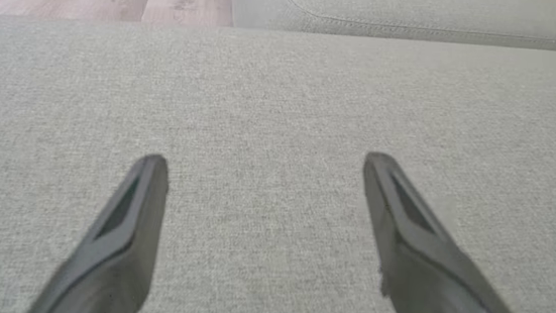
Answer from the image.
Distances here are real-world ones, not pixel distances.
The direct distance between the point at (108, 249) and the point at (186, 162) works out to 0.166 m.
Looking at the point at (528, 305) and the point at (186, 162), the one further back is the point at (186, 162).
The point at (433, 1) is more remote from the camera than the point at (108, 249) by 0.584 m.
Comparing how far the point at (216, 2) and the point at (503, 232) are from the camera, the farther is the point at (216, 2).
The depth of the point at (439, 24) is 0.634 m.
